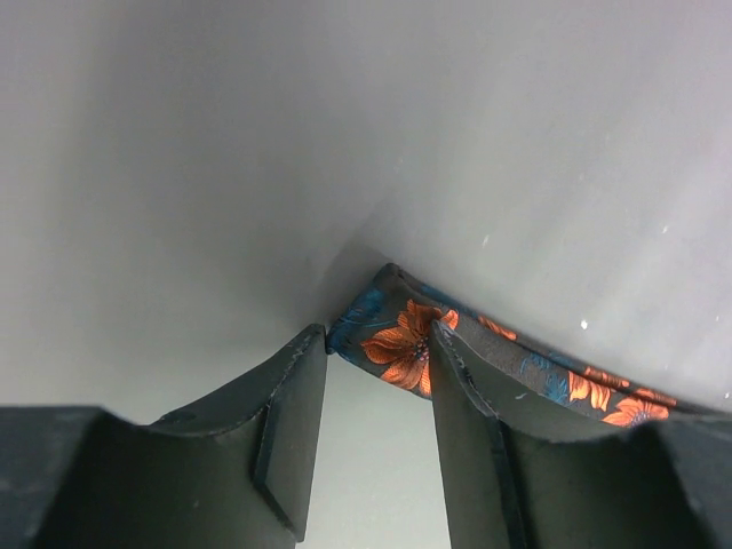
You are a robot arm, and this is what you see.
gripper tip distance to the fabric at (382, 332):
0.5 cm.
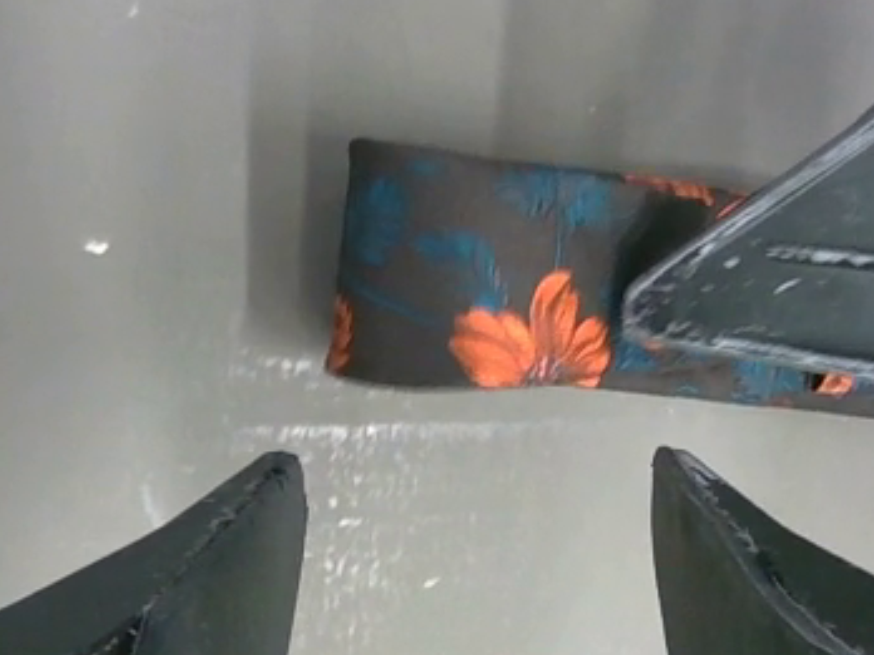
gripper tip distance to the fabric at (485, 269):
6.1 cm.
